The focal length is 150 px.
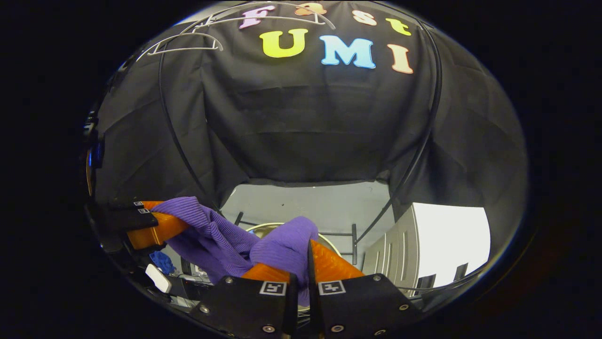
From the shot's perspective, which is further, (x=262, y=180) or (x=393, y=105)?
(x=262, y=180)

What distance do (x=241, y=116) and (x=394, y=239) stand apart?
111.4 centimetres

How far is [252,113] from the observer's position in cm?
85.5

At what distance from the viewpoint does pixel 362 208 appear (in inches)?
40.95

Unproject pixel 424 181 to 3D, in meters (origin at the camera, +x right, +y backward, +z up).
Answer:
(0.828, -0.765, -0.064)

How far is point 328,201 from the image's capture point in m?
1.112

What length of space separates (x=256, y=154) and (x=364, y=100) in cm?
85.2

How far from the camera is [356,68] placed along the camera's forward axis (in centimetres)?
62.2

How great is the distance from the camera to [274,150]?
1039 millimetres

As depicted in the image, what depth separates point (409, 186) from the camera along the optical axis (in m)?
0.903

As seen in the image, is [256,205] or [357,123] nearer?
[357,123]

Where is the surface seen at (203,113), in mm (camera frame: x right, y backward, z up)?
(-721, -846, 489)

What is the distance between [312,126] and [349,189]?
0.644 meters

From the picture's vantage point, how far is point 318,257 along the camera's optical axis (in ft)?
0.341

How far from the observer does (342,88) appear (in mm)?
724

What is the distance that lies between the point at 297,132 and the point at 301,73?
43.0 cm

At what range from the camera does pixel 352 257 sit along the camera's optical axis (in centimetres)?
77.6

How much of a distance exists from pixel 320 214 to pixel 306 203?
147 millimetres

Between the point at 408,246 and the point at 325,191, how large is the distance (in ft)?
2.893

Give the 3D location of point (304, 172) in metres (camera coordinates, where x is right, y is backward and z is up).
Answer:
(0.017, -1.165, 0.005)
